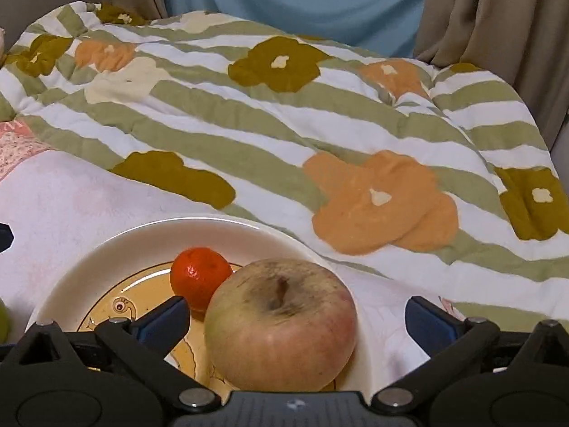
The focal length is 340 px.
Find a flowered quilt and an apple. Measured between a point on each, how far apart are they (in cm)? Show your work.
Flowered quilt: at (414, 172), depth ≈ 57.8 cm
Apple: at (280, 321), depth ≈ 13.2 cm
Offset across the image ≈ 25.5 cm
Depth offset = 57.8 − 13.2 = 44.6 cm
Straight-line distance = √(offset across the image² + depth offset²) = √(25.5² + 44.6²) = 51.4 cm
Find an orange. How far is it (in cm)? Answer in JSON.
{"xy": [198, 272], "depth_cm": 18.0}
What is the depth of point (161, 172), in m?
0.557
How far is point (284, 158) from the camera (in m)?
0.580
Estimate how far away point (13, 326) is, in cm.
16.9
